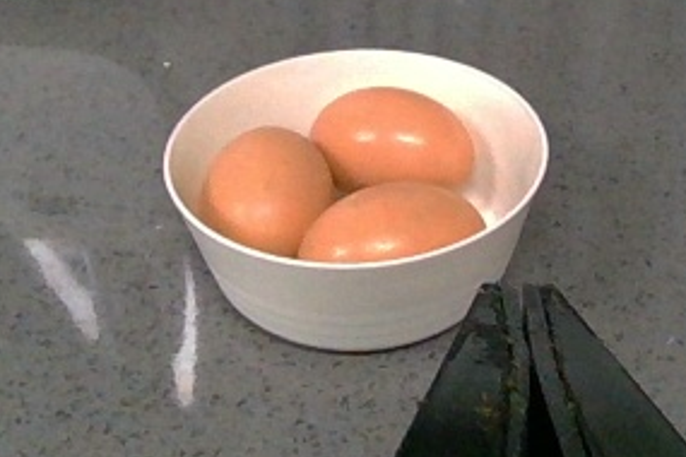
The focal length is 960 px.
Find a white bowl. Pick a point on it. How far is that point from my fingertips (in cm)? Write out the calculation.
Where the fingertips would meet: at (491, 311), depth: about 10.0 cm
White bowl: at (391, 301), depth: about 26.7 cm
Ahead = object depth - fingertip depth = 26.7 - 10.0 = 16.7 cm
Right of the fingertips: about -1.5 cm
Down from the fingertips: about 3.5 cm
Straight-line distance = sqrt(ahead^2 + right^2 + down^2) = sqrt(16.7^2 + (-1.5)^2 + 3.5^2) = 17.1 cm
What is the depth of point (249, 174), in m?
0.298
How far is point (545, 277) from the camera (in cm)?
31.8
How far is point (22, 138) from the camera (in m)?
0.392
